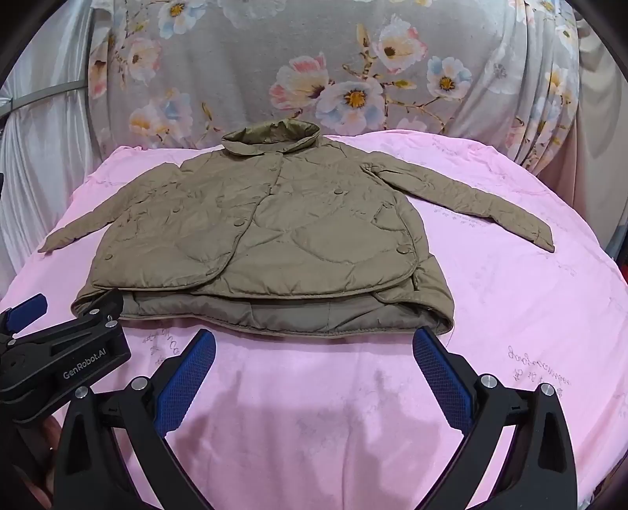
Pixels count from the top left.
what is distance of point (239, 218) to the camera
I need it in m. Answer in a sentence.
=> The distance between the lens and point (239, 218) is 0.281 metres.
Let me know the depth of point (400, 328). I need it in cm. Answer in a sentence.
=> The estimated depth of point (400, 328) from the camera is 17.2 centimetres.
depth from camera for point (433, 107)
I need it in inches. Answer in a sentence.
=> The z-distance from the camera to point (433, 107) is 24.0 inches.
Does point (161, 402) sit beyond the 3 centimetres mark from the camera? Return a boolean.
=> True
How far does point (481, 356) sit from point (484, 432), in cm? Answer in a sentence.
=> A straight line from point (484, 432) to point (481, 356) would be 15.8 centimetres long.
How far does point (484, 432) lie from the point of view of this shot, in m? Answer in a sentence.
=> Looking through the camera, point (484, 432) is about 0.041 metres away.
